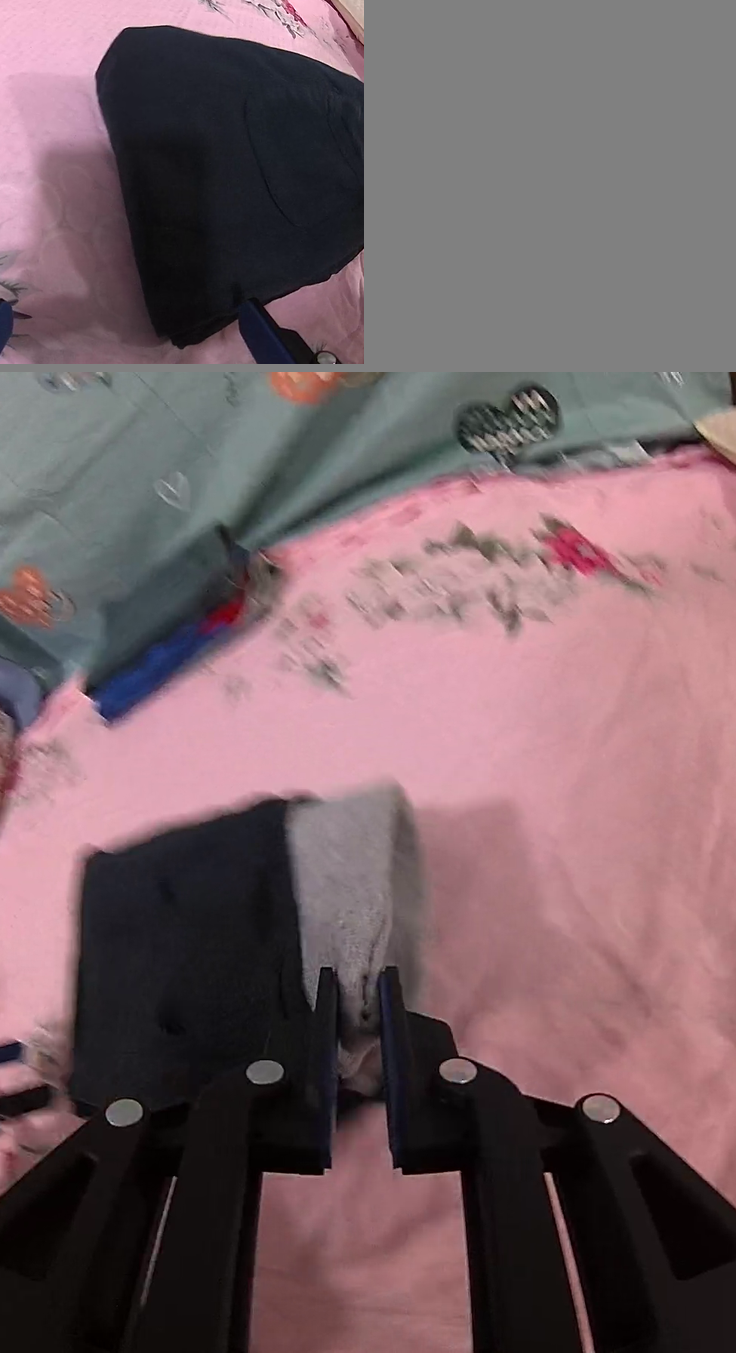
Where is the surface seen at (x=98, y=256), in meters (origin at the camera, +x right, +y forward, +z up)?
(-0.045, 0.146, -0.041)

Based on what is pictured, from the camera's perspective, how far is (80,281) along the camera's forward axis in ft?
0.445

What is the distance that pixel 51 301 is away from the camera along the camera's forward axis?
125mm

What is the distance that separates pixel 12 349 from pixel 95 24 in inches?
10.50

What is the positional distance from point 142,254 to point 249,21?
0.351 m

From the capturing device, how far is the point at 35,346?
0.110 meters

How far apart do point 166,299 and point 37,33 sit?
0.235 meters

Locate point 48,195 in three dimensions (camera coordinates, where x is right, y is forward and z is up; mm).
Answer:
(-77, 150, -6)

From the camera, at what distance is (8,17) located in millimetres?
198

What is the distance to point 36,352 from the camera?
0.108 meters

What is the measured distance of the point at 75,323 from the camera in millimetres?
124

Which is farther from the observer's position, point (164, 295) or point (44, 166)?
point (44, 166)

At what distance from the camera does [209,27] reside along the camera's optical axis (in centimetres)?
28.9

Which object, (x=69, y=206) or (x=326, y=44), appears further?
(x=326, y=44)

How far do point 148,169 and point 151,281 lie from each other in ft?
0.180

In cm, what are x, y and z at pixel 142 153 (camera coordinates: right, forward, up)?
(-2.0, 14.0, 1.5)

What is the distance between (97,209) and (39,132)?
0.066 meters

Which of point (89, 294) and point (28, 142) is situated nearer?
point (89, 294)

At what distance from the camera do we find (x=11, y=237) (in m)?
0.131

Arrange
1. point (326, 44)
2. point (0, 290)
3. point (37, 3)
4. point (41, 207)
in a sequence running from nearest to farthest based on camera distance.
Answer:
point (0, 290) < point (41, 207) < point (37, 3) < point (326, 44)

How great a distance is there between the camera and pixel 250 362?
138 mm

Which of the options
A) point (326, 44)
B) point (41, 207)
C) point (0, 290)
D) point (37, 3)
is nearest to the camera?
point (0, 290)

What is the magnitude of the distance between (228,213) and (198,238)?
0.78 inches
